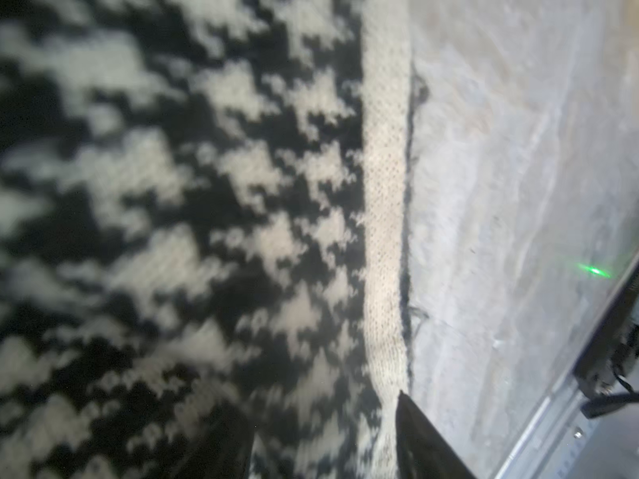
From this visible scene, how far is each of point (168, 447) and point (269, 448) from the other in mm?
36

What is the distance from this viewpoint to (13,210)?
64mm

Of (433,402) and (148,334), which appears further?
(433,402)

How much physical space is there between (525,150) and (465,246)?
5.8 cm

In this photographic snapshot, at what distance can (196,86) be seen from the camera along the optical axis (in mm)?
72

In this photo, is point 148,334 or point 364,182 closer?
point 148,334

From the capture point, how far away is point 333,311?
10.8cm

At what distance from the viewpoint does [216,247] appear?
3.34 inches

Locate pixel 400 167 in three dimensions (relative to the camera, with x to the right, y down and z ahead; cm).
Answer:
(3.3, -2.6, 10.6)

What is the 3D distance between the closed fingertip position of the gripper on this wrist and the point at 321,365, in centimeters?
1.6

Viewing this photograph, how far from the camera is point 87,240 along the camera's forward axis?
0.071 meters

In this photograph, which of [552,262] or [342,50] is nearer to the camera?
[342,50]

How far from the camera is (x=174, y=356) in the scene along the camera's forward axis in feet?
0.277

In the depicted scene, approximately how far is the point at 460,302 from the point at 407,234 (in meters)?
0.055

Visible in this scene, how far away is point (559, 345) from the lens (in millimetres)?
204

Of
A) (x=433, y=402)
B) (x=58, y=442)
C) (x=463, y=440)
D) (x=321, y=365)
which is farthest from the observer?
(x=463, y=440)

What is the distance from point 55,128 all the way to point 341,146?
75 millimetres

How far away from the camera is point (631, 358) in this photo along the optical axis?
0.252 meters

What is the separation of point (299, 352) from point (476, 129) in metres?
0.118

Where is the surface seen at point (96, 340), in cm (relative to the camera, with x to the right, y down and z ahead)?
(-6.2, 2.6, 7.6)

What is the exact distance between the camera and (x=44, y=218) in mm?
67

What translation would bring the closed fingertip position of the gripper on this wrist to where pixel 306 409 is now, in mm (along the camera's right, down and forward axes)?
(-9, 11, 14)

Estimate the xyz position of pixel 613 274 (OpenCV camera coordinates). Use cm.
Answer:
(25.6, 2.9, 22.2)

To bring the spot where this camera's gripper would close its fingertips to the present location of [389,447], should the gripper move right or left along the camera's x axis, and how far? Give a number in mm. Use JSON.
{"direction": "right", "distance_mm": 31}

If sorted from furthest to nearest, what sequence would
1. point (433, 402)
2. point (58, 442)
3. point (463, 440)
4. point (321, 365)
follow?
point (463, 440) > point (433, 402) > point (321, 365) > point (58, 442)

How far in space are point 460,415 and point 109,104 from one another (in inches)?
8.52

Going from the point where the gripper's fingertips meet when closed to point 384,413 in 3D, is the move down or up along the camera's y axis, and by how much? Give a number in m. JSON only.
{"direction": "down", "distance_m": 0.028}
